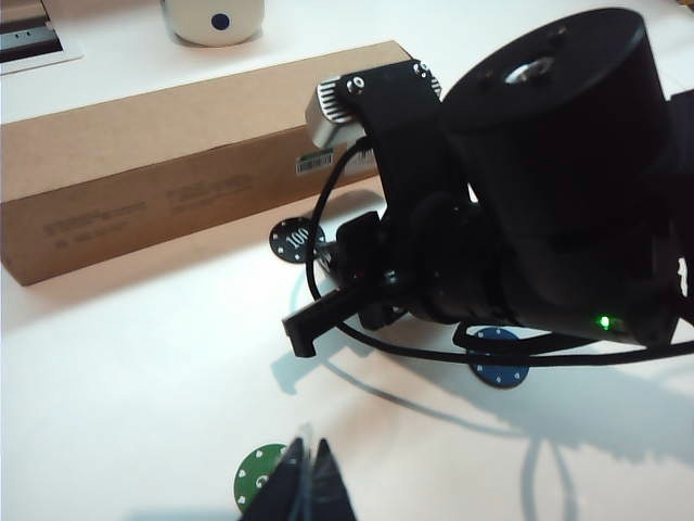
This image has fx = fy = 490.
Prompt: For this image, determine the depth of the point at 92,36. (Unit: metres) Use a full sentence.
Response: The estimated depth of the point at 92,36 from the camera is 0.447 metres.

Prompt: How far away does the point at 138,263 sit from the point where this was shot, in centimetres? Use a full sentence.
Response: Along the camera's viewing axis, the point at 138,263 is 31.8 centimetres out.

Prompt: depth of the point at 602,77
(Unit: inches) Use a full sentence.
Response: Seen from the camera, the point at 602,77 lies at a depth of 4.7 inches.

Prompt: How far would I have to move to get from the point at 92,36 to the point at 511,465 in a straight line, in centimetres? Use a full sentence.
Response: A straight line from the point at 92,36 to the point at 511,465 would be 48.4 centimetres long.

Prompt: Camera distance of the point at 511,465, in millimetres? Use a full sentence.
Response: The point at 511,465 is at a depth of 269 millimetres.

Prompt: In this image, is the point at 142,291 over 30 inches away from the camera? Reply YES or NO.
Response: NO.

